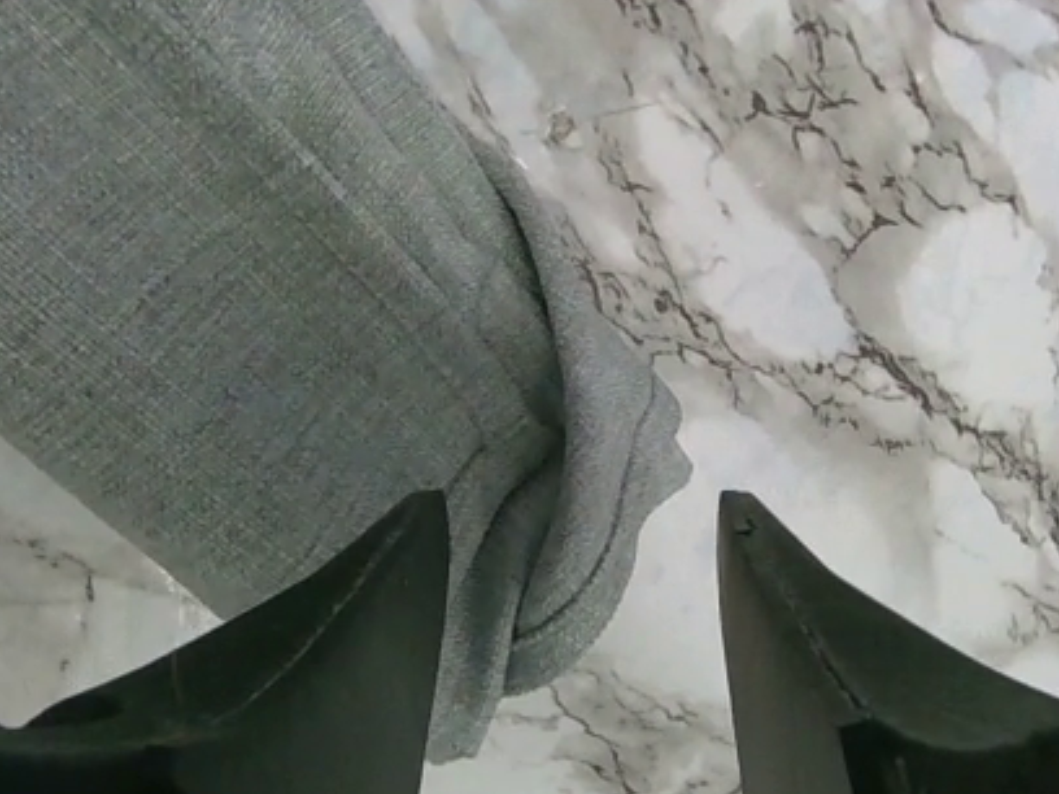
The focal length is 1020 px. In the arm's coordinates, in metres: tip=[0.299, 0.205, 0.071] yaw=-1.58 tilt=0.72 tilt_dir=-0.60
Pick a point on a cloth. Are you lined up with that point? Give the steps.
Cloth: at (123, 169)
Where the gripper would land if it went straight down: (491, 436)
Gap right in the image ≈ -0.054 m
Gap up in the image ≈ 0.051 m
Image right, in the arm's axes = (cos(yaw), sin(yaw)) = (cos(-1.58), sin(-1.58)) = (-0.009, -1.000)
Image up, in the arm's axes = (-sin(yaw), cos(yaw)) = (1.000, -0.009)
Move = gap right · image right + gap up · image up = -0.054 · (-0.009, -1.000) + 0.051 · (1.000, -0.009) = (0.051, 0.054) m
Target = tip + move = (0.299, 0.205) + (0.051, 0.054) = (0.350, 0.259) m
Distance to move = √(0.051² + 0.054²) = 0.074 m
Lined up (within 0.02 m)? 0.074 ≥ 0.02, so no
